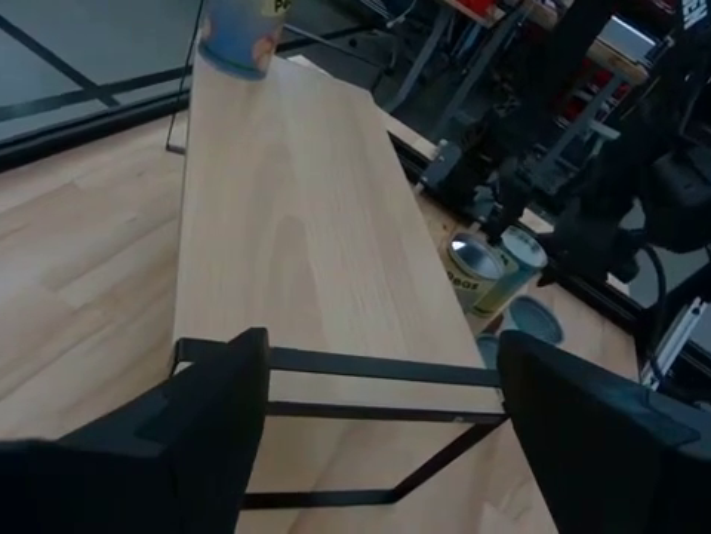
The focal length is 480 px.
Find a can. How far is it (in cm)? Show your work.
Position in the image: (471, 261)
Edges: (446, 247), (487, 289)
Apparent span = √((487 − 446)² + (289 − 247)²) = 59 px
Actual span ≈ 6.0 cm
Depth = focal length × actual span ÷ apparent span = 480 × 6.0 ÷ 59 = 48.8 cm
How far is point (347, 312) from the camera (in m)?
0.292
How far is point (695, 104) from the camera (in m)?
0.393
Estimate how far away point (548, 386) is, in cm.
8.4
